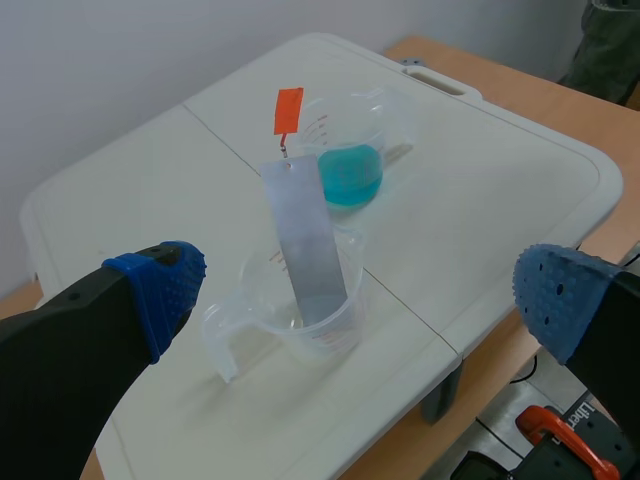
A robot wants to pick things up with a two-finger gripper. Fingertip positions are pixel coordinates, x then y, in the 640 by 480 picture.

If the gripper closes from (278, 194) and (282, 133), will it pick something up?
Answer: No

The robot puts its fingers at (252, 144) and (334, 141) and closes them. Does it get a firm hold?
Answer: Yes

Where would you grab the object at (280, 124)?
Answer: [[269, 134], [322, 135]]

